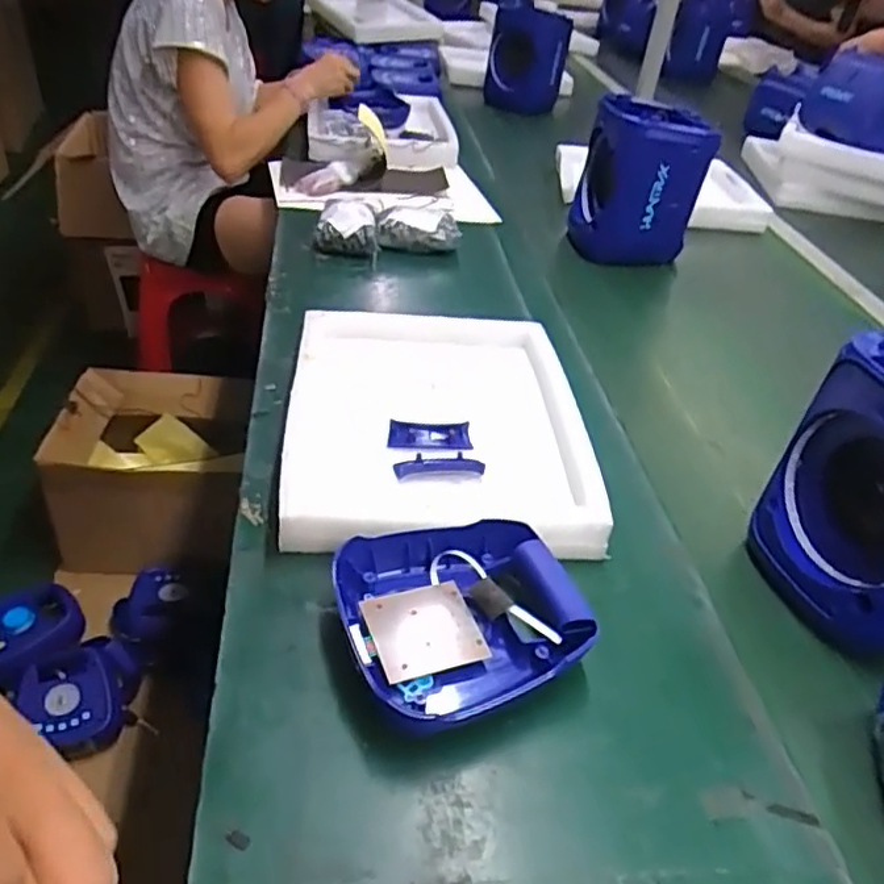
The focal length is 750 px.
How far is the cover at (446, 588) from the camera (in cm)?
56.8
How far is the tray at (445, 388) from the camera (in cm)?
76.8
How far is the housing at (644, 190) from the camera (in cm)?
118.7
